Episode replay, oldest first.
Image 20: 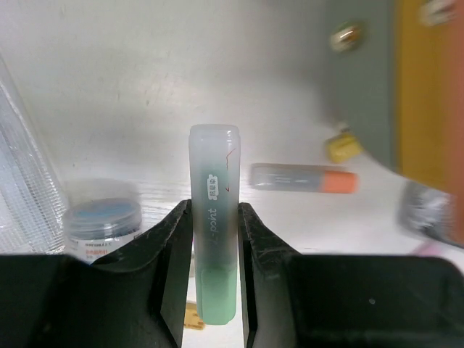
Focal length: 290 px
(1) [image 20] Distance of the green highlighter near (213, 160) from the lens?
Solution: 12.6 cm
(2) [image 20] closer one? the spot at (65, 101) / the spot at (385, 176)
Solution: The spot at (65, 101)
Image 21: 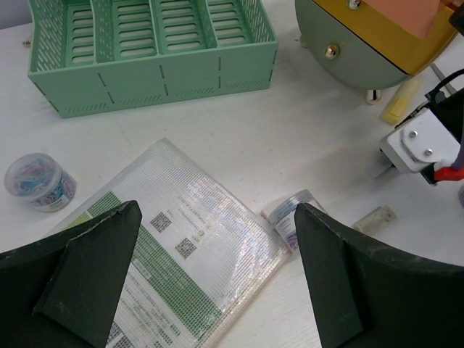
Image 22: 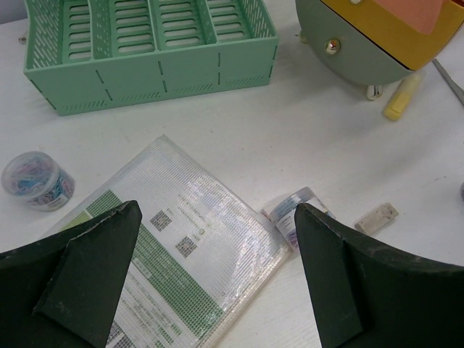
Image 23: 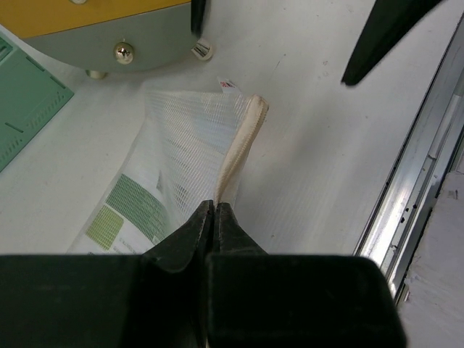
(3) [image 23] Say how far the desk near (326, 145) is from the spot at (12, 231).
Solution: 38.1 cm
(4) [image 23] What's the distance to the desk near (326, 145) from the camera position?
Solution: 28.9 cm
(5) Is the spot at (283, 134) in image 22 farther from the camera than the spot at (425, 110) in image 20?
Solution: Yes
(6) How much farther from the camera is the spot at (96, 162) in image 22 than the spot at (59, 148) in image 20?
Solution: 15.5 cm
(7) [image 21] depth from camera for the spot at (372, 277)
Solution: 7.0 cm
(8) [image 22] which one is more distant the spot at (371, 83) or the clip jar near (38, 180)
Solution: The spot at (371, 83)
